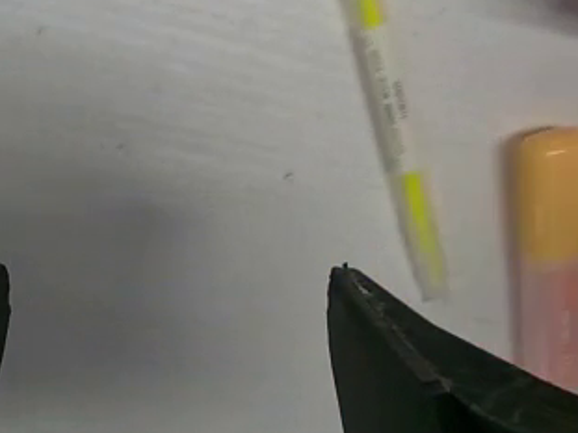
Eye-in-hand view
Estimate the distance from the camera to the point at (51, 393). Answer in centimetres.
Answer: 24.8
Could you estimate how far the yellow pen @ (372, 64) is from the camera? Answer in centimetres.
Answer: 23.0
I want to know how far the point at (467, 175) is from the camera. Answer in centimetres.
Answer: 25.2
Find the distance between the point at (238, 58) and the camera. Answer in centimetres.
Answer: 22.0
